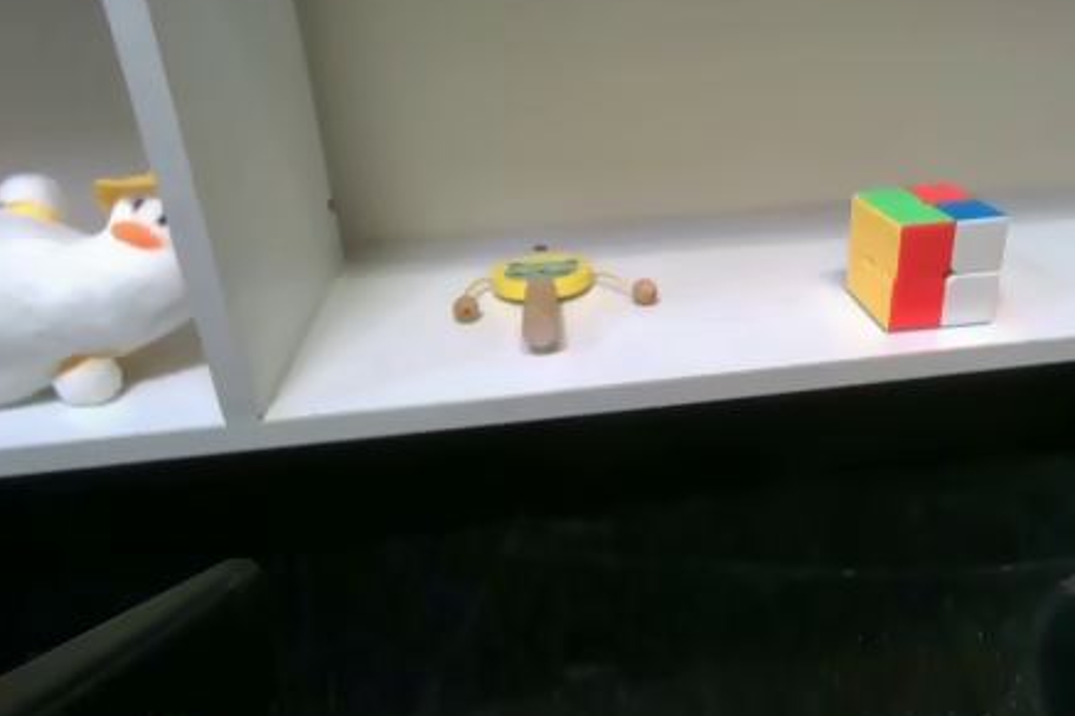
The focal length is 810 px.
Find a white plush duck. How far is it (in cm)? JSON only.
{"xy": [8, 308], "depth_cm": 30.0}
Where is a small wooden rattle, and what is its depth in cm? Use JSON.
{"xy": [539, 294], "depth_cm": 38.2}
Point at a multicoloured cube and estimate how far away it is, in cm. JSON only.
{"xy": [928, 257], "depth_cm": 33.7}
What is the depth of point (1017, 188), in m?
0.529
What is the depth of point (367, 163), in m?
0.454
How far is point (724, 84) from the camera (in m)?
0.469
